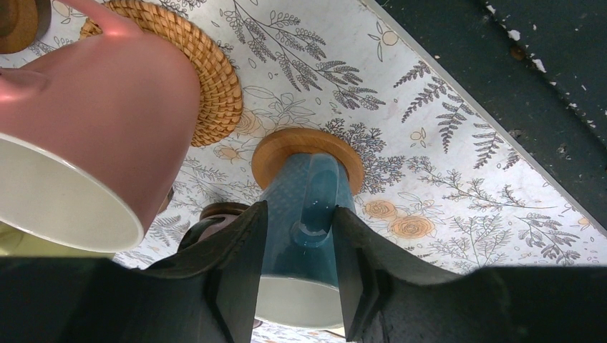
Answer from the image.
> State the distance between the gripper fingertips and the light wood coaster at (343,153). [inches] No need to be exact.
4
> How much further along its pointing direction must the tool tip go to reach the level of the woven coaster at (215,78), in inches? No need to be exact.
3
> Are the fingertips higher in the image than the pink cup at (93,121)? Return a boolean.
False
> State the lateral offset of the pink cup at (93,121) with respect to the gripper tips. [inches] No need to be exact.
left by 3
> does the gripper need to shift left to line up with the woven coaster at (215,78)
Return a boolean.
True
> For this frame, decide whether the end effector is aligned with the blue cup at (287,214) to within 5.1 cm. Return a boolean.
True
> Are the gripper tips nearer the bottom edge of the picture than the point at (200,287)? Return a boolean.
False
